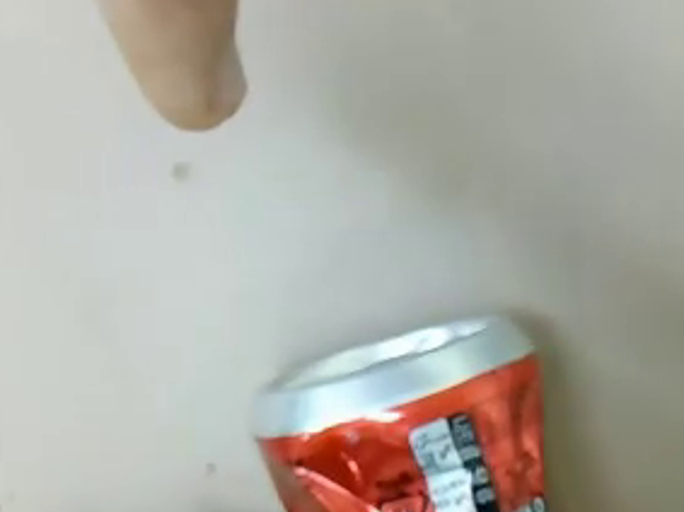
1. Tell me the distance between the camera and pixel <491, 479>. Use cm. Round it.
12 cm.
2. Can you tell how far pixel <479, 233> is from the camera, in cm? Round it.
17 cm.
3. How long would a straight line from pixel <404, 102> to pixel <491, 479> be, in cm? Round it.
8 cm.
4. Compute the depth of pixel <56, 218> in camera coordinates. Use cm. Round it.
18 cm.
5. Find the depth of pixel <404, 102>. Use cm. Round it.
17 cm.
6. Find the distance between pixel <201, 409> and the camera. Use cm. Round it.
18 cm.
7. How far apart, point to point, are pixel <56, 218> and pixel <201, 409>, in cm? Round it.
5 cm.
8. Find the distance between pixel <586, 269> and the camera. Use cm. Round it.
17 cm.
